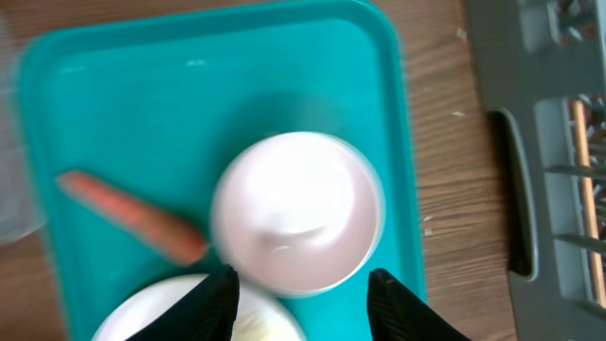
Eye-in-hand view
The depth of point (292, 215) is 26.6 cm.
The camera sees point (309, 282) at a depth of 25.1 cm.
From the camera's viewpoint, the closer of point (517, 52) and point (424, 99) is point (517, 52).
